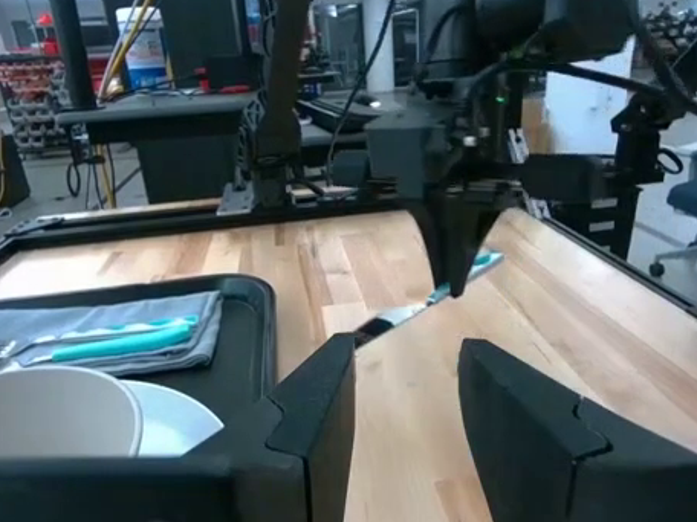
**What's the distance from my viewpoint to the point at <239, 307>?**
From where the picture was taken, the point at <239, 307> is about 49.4 cm away.

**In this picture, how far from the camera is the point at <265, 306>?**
From the viewpoint of this photo, the point at <265, 306> is 46.1 cm away.

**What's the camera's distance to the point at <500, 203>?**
From where the picture was taken, the point at <500, 203> is about 31.4 cm away.

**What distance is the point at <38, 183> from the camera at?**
The distance from the camera to the point at <38, 183> is 400.6 cm.

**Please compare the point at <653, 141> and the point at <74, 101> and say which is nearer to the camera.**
From the camera's viewpoint, the closer of the point at <653, 141> and the point at <74, 101> is the point at <653, 141>.

